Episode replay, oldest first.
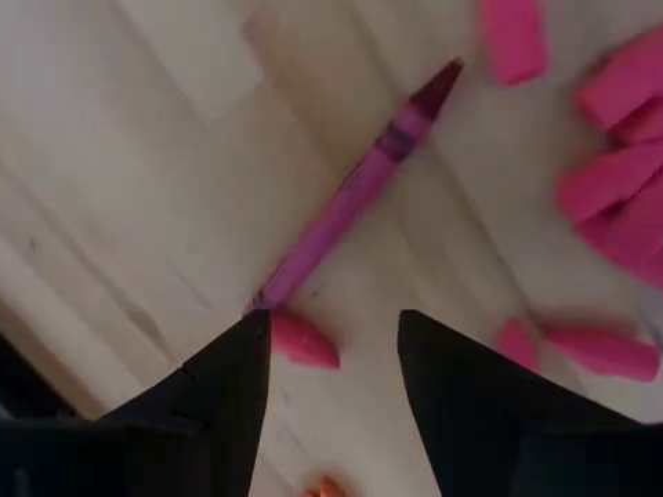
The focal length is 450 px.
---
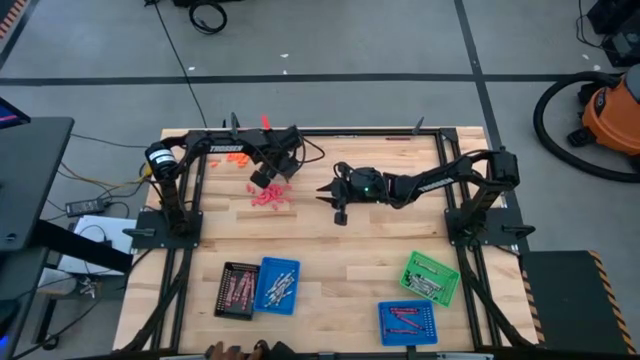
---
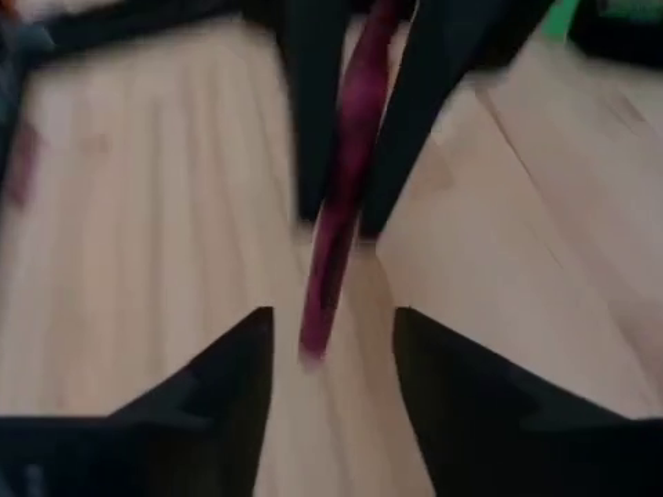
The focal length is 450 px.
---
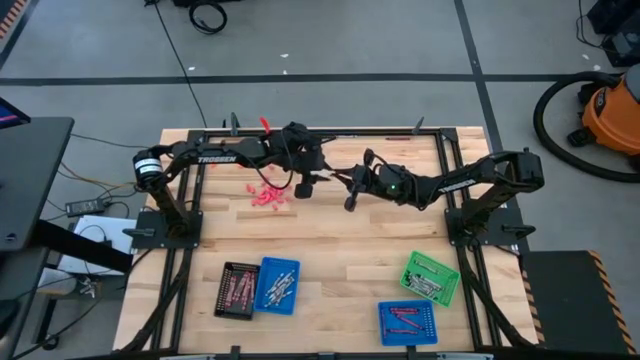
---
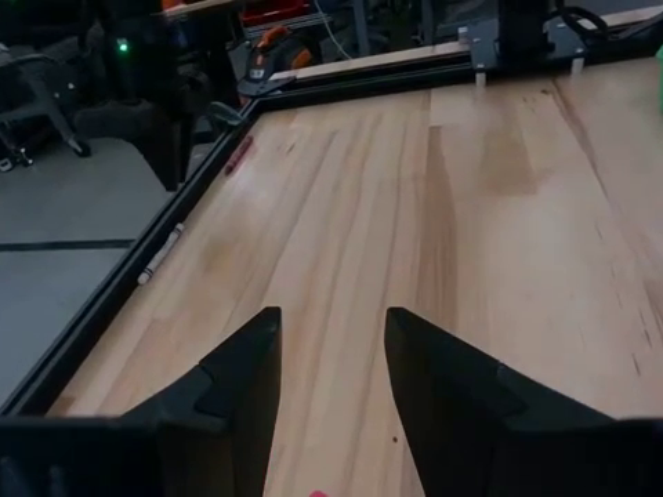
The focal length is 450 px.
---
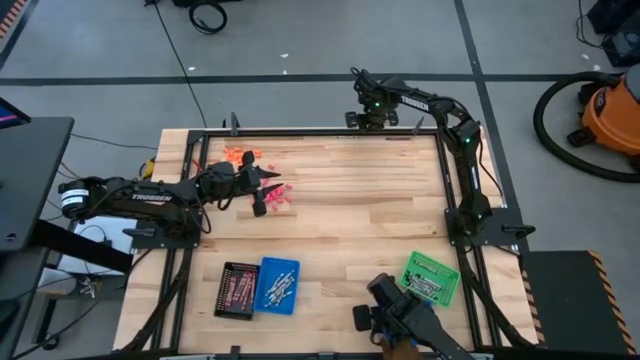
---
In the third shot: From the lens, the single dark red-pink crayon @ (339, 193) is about 3.7 in away.
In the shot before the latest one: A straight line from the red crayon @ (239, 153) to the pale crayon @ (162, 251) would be 8.0 in long.
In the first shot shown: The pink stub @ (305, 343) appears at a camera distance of 5.3 in.
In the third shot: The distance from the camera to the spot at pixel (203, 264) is 11.7 in.
